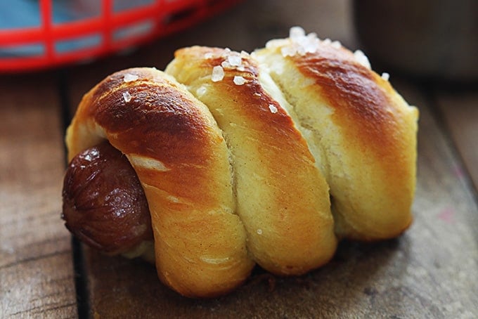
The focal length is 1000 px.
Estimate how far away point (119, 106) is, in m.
0.212
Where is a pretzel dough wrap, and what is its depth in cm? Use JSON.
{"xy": [171, 176], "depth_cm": 20.5}
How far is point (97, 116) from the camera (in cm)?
21.5
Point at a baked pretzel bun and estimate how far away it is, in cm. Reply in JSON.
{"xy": [257, 157], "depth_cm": 20.9}
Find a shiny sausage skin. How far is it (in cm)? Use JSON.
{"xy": [105, 202], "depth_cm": 21.1}
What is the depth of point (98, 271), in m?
0.227
